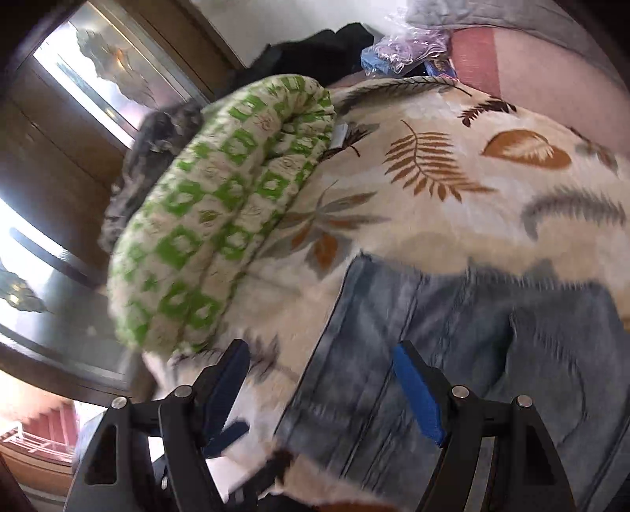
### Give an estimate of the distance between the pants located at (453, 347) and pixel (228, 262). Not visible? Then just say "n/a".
25.9 centimetres

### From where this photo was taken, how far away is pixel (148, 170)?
25.6 centimetres

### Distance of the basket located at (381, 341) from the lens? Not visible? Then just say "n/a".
n/a

